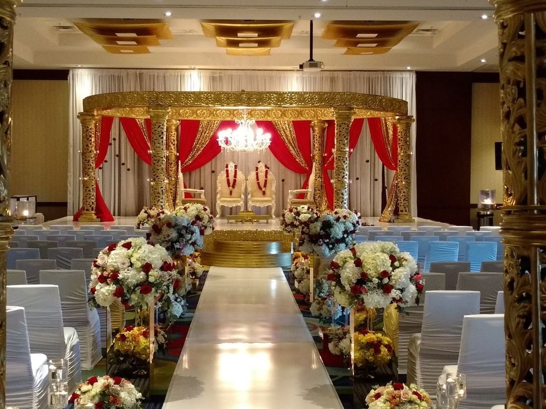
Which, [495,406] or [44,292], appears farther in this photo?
[44,292]

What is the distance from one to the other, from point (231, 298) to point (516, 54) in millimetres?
7311

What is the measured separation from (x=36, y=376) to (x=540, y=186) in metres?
3.20

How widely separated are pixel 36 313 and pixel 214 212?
587 inches

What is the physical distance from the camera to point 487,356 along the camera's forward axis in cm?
397

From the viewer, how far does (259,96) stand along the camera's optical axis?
1393 cm

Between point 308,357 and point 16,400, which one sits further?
point 308,357

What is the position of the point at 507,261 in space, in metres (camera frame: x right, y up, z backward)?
(0.77, -0.19, -2.31)

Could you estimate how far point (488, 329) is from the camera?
12.9ft

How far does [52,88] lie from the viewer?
19.3m

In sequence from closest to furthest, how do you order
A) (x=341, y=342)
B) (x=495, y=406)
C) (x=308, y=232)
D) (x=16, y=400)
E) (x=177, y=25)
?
(x=495, y=406) < (x=16, y=400) < (x=341, y=342) < (x=308, y=232) < (x=177, y=25)

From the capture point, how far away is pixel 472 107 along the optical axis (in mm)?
20088

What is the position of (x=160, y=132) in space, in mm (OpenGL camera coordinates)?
(-2261, 1450, -14053)

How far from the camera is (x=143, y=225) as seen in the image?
13205mm

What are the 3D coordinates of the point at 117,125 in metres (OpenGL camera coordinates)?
(-4.37, 2.21, -19.60)

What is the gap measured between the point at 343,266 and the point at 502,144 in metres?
2.77

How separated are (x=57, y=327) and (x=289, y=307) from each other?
4186mm

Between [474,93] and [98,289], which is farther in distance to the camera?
[474,93]

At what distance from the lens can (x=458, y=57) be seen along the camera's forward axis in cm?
1881

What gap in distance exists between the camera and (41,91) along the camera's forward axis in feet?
63.3

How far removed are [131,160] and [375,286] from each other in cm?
1575

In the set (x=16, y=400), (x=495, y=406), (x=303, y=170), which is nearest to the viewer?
(x=495, y=406)

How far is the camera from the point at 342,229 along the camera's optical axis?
27.0 feet
